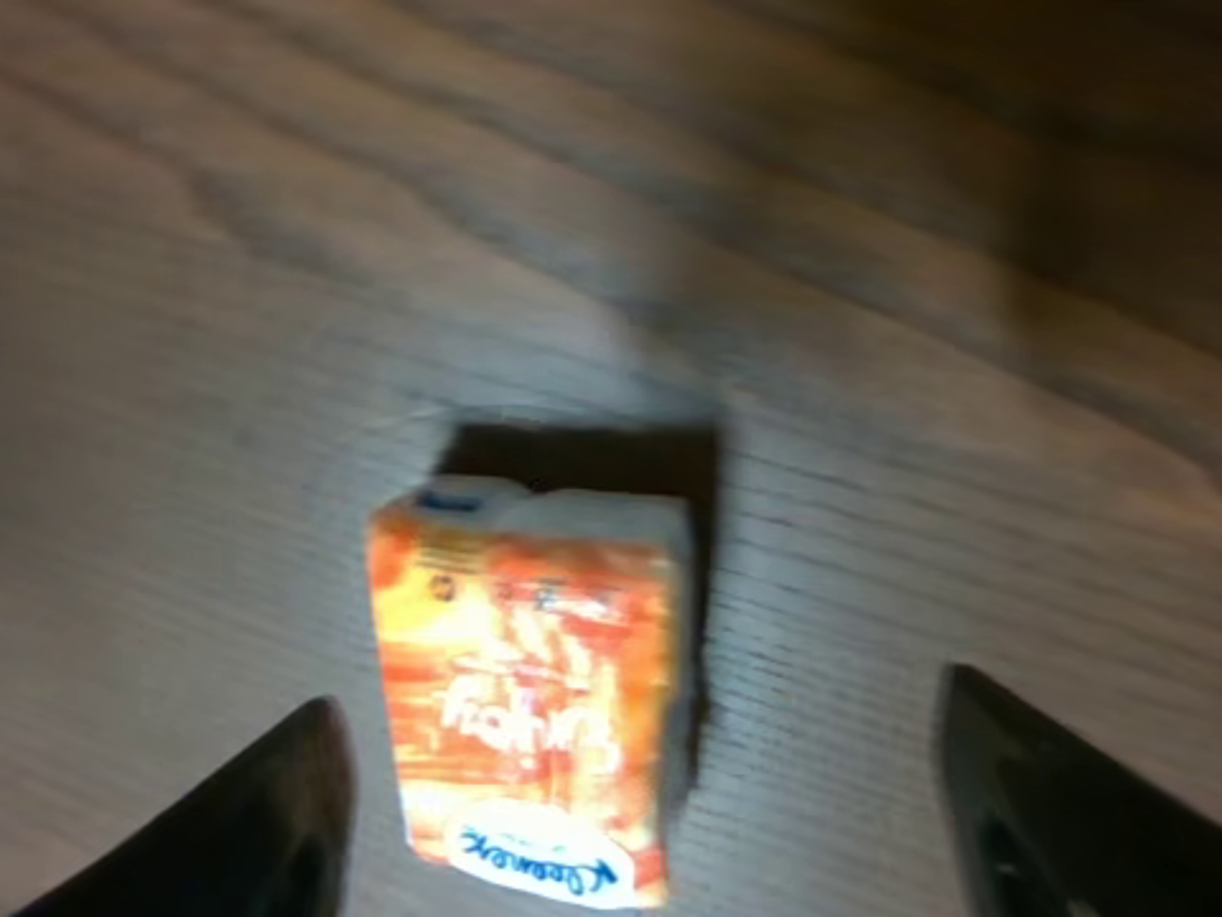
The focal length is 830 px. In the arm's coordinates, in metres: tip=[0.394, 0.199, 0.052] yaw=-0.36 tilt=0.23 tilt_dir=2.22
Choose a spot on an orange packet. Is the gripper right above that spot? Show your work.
Orange packet: at (523, 582)
Going straight down, the gripper lands at: (664, 620)
Error right in the picture ≈ -0.021 m
Error up in the picture ≈ 0.005 m
Picture right, in the arm's axes = (cos(yaw), sin(yaw)) = (cos(-0.36), sin(-0.36)) = (0.936, -0.352)
Picture up, in the arm's axes = (-sin(yaw), cos(yaw)) = (0.352, 0.936)
Move = error right × picture right + error up × picture up = -0.021 × (0.936, -0.352) + 0.005 × (0.352, 0.936) = (-0.018, 0.012) m
New position = tip + move = (0.394, 0.199) + (-0.018, 0.012) = (0.376, 0.211) m
Length of the move = √((-0.018)² + 0.012²) = 0.022 m
Lined up (within 0.02 m)? 0.022 ≥ 0.02, so no
